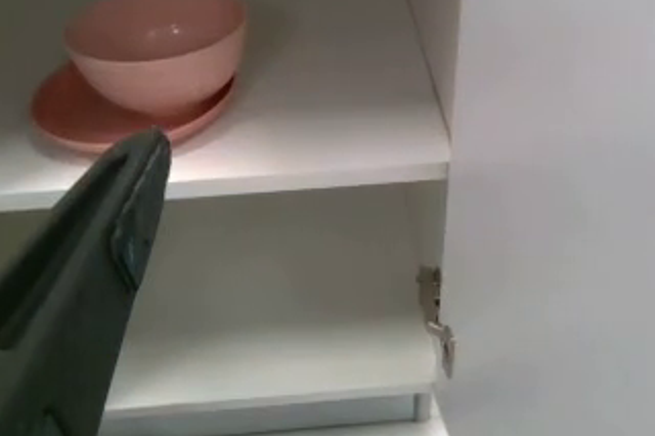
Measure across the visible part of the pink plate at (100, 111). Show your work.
Physical size ≈ 14.6 cm
Opposite edges: (31, 105), (210, 121)
Size in the image = sqrt((210 - 31)^2 + (121 - 105)^2) = 180 px
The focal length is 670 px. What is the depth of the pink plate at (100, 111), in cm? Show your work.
Distance from the camera = focal length * physical size / size in the image = 670 * 14.6 / 180 = 54.3 cm
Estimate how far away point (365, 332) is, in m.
0.688
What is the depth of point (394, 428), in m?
0.737
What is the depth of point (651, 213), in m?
0.253
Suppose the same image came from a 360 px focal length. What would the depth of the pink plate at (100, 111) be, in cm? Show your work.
Distance from the camera = focal length * physical size / size in the image = 360 * 14.6 / 180 = 29.2 cm
